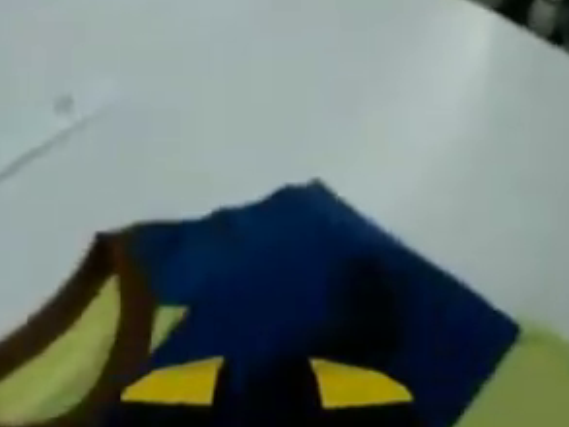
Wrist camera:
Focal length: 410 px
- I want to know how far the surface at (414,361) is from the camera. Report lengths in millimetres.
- About 179mm.
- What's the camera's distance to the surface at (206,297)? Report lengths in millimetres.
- It's roughly 195mm from the lens.
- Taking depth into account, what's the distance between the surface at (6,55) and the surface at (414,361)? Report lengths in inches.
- That's roughly 17.4in.
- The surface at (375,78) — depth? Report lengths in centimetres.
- Its depth is about 32.7cm.
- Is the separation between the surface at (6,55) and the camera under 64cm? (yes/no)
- Yes.
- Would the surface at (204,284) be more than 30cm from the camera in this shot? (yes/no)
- No.
